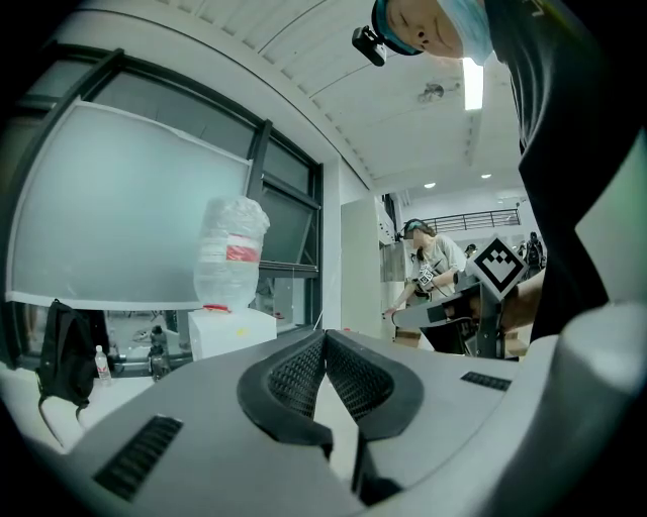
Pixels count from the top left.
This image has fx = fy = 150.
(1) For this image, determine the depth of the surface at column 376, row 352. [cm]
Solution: 7.3
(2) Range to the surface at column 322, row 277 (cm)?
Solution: 205.7
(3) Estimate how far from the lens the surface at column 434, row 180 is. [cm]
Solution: 268.8
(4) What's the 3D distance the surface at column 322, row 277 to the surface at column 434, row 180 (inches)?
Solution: 125.1
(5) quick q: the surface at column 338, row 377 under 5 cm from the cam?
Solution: No.
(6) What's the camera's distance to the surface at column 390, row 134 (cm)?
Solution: 217.5
